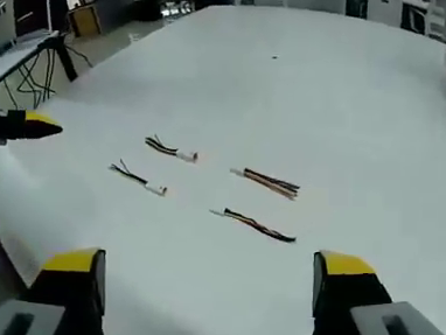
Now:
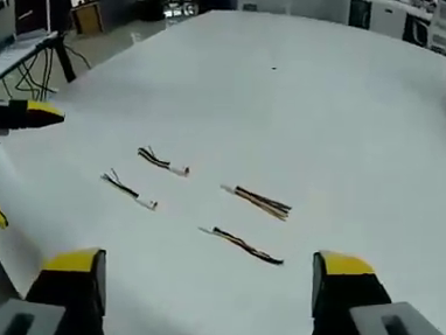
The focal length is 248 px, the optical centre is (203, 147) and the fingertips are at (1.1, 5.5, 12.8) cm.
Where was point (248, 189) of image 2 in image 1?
[256, 171]
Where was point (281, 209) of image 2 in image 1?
[291, 189]
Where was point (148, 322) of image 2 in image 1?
[151, 320]
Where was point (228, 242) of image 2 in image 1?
[239, 222]
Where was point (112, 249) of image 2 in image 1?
[113, 245]
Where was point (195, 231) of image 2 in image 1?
[206, 214]
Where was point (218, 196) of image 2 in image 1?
[229, 179]
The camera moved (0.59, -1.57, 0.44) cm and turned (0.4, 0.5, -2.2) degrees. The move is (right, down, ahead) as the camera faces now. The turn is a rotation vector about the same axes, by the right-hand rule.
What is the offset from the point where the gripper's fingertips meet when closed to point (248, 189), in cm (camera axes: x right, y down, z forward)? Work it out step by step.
In image 1: (256, 171)
Lens distortion: small
Without the rotation = (256, 171) rotated by (-0.4, -0.5, 2.2) degrees = (253, 175)
Shift in y = 175 - 189 = -14 px
Pixels from centre = 175 - 147 = 28 px
Depth = (focal length · move down - pixels from centre · move ahead) / shift = (248 · (-1.57) - 28 · 0.44) / (-14) = (-389.36 - 12.32) / (-14) = -401.68 / (-14) = 28.7 cm
Right of the camera ≈ 5.4 cm
Down from the camera ≈ 4.9 cm
Offset = (right, down, depth) - fingertips = (5.4, 4.9, 28.7) - (1.1, 5.5, 12.8) = (4.3, -0.6, 15.9) cm
Is that point where the fingertips would close? no
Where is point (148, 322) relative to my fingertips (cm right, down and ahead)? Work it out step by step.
In image 1: (151, 320)
Lens distortion: too large to triangulate
Depth ≈ 17.6 cm
Right of the camera ≈ -4.8 cm
Down from the camera ≈ 15.6 cm
Offset = (right, down, depth) - fingertips = (-4.8, 15.6, 17.6) - (1.1, 5.5, 12.8) = (-5.9, 10.1, 4.8) cm
Is that point where the fingertips would close? no
